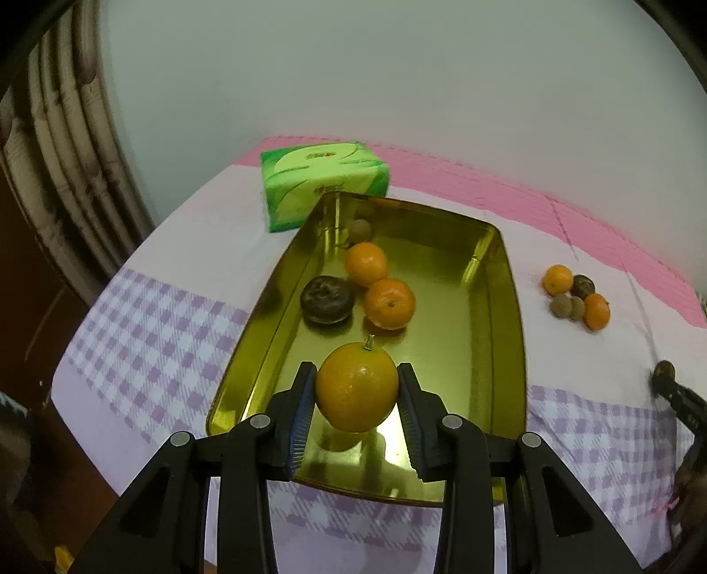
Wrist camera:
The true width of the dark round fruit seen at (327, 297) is 4 centimeters.
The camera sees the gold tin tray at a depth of 21 centimeters.
